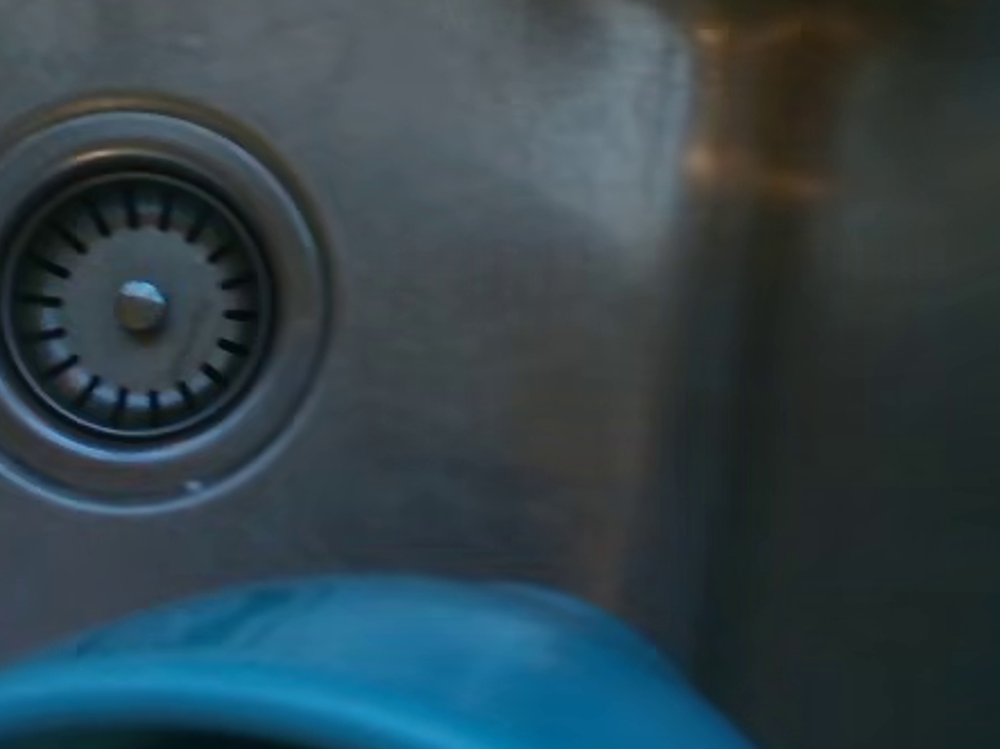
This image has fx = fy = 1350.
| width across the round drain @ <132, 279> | 8.0 cm. |
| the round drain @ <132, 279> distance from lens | 40.9 cm. |
